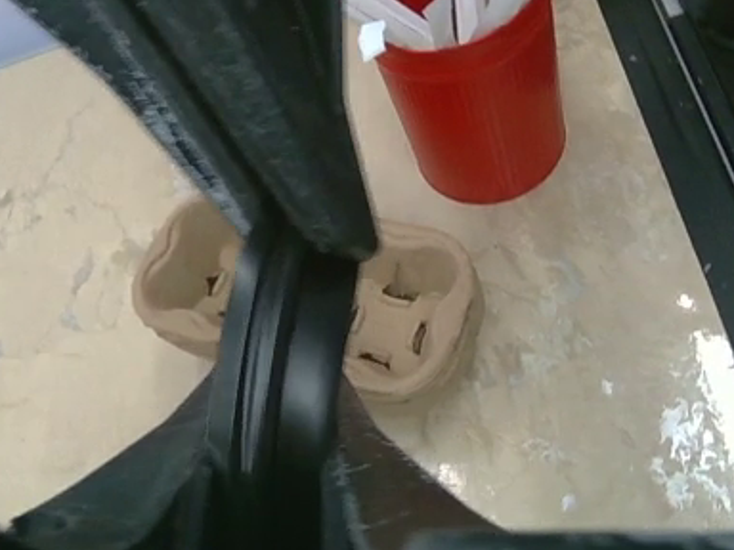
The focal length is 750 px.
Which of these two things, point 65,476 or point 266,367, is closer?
point 266,367

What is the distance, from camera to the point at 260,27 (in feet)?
0.332

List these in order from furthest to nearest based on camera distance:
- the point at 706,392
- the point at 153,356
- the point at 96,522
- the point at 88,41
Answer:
the point at 153,356 → the point at 706,392 → the point at 88,41 → the point at 96,522

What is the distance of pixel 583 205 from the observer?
499mm

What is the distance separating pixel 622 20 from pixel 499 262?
0.216 metres

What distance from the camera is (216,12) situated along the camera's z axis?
0.095 metres

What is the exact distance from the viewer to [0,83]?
75.3 centimetres

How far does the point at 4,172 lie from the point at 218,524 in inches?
27.22

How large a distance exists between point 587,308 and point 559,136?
118 mm

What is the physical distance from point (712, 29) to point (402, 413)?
32.8 cm

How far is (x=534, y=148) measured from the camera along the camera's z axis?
48.1 cm

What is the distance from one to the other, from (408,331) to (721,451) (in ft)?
0.594

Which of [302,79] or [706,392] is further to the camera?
[706,392]

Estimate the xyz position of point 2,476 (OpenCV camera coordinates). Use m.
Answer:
(-0.269, 0.149, 0.535)

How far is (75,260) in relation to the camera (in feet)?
1.996

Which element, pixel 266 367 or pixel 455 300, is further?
pixel 455 300

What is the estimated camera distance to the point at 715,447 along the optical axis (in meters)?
0.412

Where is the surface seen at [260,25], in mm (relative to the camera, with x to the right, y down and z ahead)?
(-15, -34, 101)

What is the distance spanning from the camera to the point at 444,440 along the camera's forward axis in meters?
0.455

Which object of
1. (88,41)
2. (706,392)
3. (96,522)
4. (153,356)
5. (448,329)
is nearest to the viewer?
(96,522)

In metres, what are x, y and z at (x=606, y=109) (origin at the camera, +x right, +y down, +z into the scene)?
(0.166, -0.115, 0.526)

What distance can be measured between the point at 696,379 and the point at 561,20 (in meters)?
0.293

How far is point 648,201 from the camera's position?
487mm
